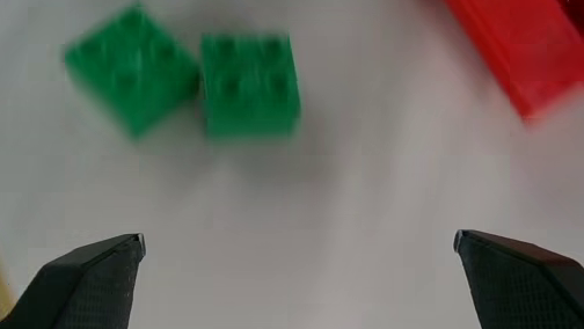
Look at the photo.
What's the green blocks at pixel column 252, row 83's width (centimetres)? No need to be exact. Approx. 3 centimetres.
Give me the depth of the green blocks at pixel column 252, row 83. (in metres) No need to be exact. Approx. 0.16 metres.
